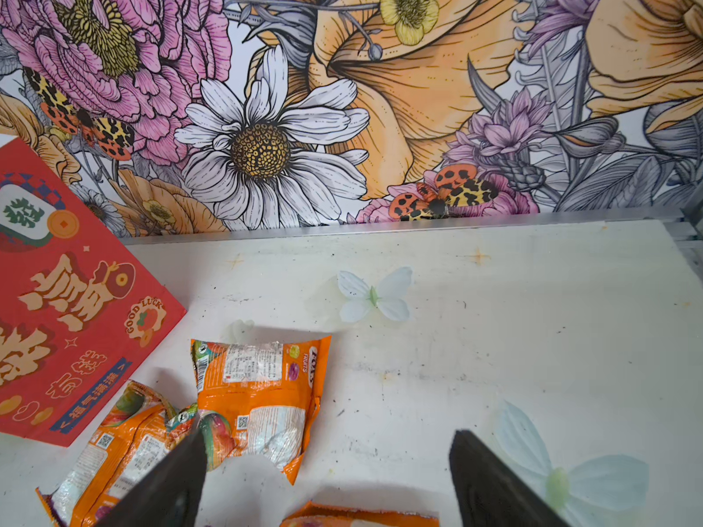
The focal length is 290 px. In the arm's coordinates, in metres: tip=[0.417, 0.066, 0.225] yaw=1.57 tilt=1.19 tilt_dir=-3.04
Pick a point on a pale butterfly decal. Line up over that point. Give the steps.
Pale butterfly decal: pixel (601, 487)
Spot straight below the gripper: (391, 511)
Gap right in the picture ~ 0.166 m
Gap up in the picture ~ 0.009 m
Picture right, in the arm's axes = (cos(yaw), sin(yaw)) = (cos(1.57), sin(1.57)) = (0.001, 1.000)
Picture up, in the arm's axes = (-sin(yaw), cos(yaw)) = (-1.000, 0.001)
Move = gap right * picture right + gap up * picture up = 0.166 * (0.001, 1.000) + 0.009 * (-1.000, 0.001) = (-0.009, 0.166) m
Goal = tip + move = (0.417, 0.066) + (-0.009, 0.166) = (0.408, 0.232) m
Distance to move = sqrt((-0.009)**2 + 0.166**2) = 0.166 m
Lined up before the move (within 0.02 m)? 0.166 >= 0.02, so no
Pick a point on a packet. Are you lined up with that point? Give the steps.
Packet: pixel (259, 385)
Spot straight below the gripper: (391, 511)
Gap right in the picture ~ -0.114 m
Gap up in the picture ~ 0.097 m
Picture right, in the arm's axes = (cos(yaw), sin(yaw)) = (cos(1.57), sin(1.57)) = (0.001, 1.000)
Picture up, in the arm's axes = (-sin(yaw), cos(yaw)) = (-1.000, 0.001)
Move = gap right * picture right + gap up * picture up = -0.114 * (0.001, 1.000) + 0.097 * (-1.000, 0.001) = (-0.097, -0.114) m
Goal = tip + move = (0.417, 0.066) + (-0.097, -0.114) = (0.320, -0.048) m
Distance to move = sqrt((-0.097)**2 + (-0.114)**2) = 0.150 m
Lined up (within 0.02 m)? 0.150 >= 0.02, so no
